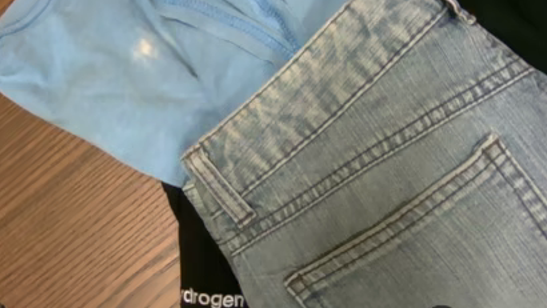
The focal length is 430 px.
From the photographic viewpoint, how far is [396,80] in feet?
0.772

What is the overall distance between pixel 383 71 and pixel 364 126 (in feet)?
0.097

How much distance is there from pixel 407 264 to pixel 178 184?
13.4 centimetres

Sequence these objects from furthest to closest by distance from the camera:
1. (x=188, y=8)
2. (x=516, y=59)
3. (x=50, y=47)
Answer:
(x=50, y=47)
(x=188, y=8)
(x=516, y=59)

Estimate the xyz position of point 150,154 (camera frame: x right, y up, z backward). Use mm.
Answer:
(-75, 0, -254)

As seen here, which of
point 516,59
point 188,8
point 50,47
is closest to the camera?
point 516,59

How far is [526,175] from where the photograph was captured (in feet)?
0.762

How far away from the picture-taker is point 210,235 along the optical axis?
262 millimetres

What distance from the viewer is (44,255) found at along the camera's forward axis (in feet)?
0.883

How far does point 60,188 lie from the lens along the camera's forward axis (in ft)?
0.901

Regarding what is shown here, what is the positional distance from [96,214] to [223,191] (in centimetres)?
9.8

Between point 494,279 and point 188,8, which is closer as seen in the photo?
point 494,279

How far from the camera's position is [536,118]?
0.762 feet

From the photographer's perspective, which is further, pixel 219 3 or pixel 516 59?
pixel 219 3

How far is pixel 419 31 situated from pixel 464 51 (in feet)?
0.080

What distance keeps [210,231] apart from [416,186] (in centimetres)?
11.7

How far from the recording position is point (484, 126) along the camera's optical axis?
0.233 metres

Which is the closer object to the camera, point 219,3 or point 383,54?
point 383,54

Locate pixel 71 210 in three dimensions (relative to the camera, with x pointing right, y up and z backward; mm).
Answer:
(-135, -37, -273)

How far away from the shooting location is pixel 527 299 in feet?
0.766

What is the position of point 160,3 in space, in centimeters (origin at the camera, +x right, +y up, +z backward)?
(-6.7, 8.9, -25.3)

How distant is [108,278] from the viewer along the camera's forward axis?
0.269 meters

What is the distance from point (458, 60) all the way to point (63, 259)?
0.262 m
